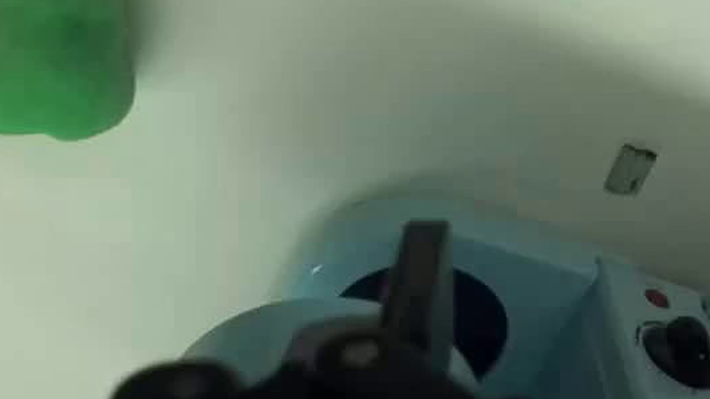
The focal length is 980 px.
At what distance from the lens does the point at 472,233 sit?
46.4cm

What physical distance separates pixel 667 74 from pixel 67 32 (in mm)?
259

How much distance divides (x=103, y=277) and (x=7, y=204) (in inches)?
2.27

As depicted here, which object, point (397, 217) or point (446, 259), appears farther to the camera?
point (397, 217)

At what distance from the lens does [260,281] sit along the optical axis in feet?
1.697

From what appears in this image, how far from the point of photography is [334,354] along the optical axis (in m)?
0.118

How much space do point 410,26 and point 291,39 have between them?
0.053 m

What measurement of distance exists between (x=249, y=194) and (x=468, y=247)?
0.108 metres

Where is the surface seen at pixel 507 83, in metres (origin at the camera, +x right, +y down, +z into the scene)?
(0.070, -0.054, 0.450)

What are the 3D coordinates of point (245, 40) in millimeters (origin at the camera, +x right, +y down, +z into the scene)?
(-47, -70, 442)

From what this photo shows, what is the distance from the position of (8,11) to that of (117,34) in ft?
0.127

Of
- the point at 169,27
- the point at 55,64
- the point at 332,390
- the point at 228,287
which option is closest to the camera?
the point at 332,390

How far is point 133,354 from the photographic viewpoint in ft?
1.790

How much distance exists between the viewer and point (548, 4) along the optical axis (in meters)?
0.427

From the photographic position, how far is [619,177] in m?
0.478

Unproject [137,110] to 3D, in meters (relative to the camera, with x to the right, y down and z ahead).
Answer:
(-0.096, -0.041, 0.463)

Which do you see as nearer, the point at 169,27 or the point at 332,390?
the point at 332,390

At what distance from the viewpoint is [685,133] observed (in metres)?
0.463

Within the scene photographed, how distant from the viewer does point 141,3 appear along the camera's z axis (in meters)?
0.433

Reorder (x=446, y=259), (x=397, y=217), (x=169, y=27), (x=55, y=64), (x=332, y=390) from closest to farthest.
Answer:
1. (x=332, y=390)
2. (x=446, y=259)
3. (x=55, y=64)
4. (x=169, y=27)
5. (x=397, y=217)

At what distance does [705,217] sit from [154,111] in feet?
0.903

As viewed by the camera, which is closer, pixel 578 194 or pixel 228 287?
pixel 578 194

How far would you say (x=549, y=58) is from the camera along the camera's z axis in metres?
0.441
